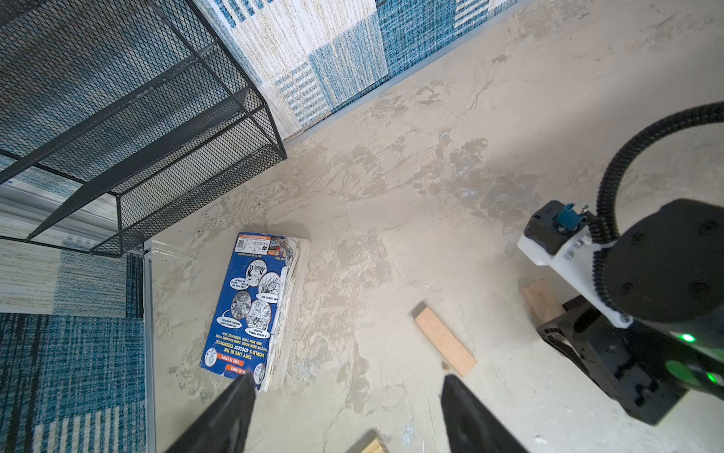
### Report the depth value at pixel (605, 389).
20cm

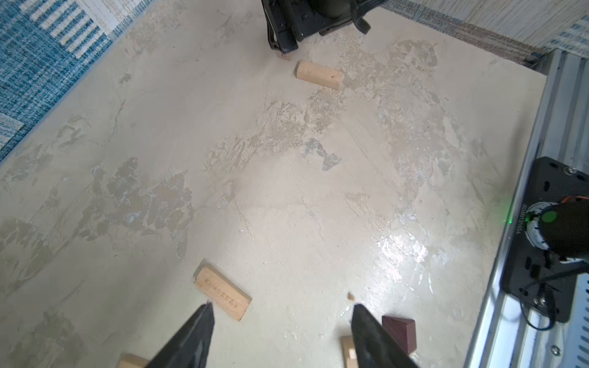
### Report the depth value at pixel (246, 221).
30cm

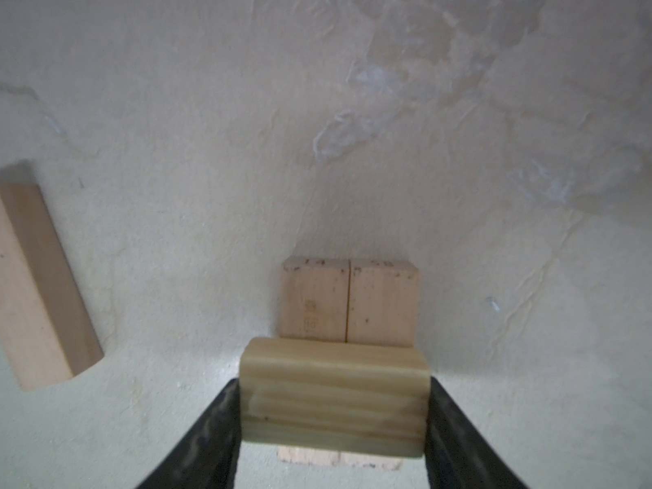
### Report the depth value at pixel (582, 102).
10cm

